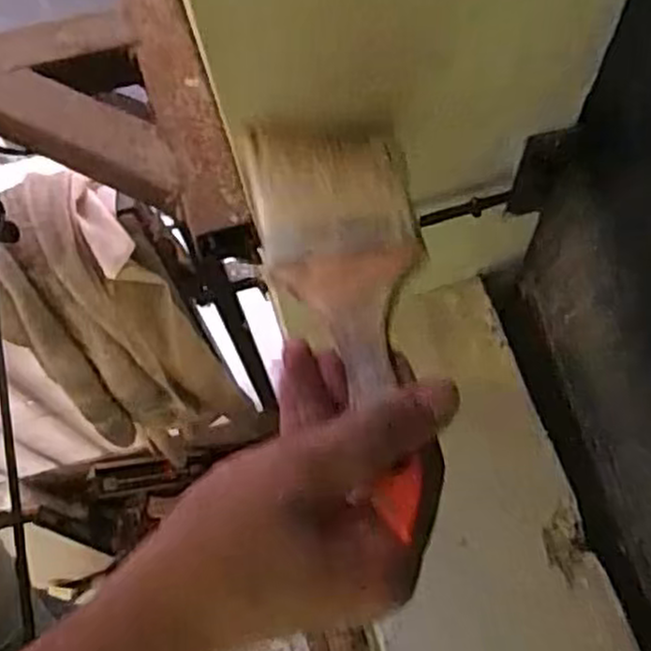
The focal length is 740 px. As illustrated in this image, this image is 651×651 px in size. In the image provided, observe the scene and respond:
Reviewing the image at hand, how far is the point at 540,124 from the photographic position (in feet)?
1.392

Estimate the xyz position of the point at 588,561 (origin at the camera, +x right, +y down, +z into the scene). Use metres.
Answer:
(0.184, 0.165, 0.510)

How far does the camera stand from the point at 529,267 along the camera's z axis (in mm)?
578

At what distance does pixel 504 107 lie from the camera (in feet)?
1.341

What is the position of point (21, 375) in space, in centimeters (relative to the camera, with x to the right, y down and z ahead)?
(-50.8, 8.3, 126.4)

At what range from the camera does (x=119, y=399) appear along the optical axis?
1.094 metres

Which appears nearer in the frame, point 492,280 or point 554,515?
point 554,515

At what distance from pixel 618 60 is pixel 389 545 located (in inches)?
11.52

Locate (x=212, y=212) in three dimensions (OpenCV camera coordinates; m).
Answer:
(-0.067, -0.068, 0.445)

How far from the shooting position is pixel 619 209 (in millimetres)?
441

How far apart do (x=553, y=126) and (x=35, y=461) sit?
4.289ft

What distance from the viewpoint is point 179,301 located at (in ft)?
3.436

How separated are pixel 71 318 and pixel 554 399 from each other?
621 millimetres

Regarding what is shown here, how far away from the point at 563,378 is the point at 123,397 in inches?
28.06

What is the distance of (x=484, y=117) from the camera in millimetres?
414

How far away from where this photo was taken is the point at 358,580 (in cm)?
25.8

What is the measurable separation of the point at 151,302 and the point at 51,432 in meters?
0.539

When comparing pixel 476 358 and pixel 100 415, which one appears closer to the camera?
pixel 476 358

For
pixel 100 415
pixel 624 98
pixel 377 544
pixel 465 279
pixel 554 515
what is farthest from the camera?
pixel 100 415

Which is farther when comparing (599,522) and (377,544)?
(599,522)

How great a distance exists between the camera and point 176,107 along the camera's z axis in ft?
1.560

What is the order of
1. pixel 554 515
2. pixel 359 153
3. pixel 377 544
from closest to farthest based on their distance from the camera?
pixel 377 544 → pixel 359 153 → pixel 554 515

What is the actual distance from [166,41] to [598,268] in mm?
324
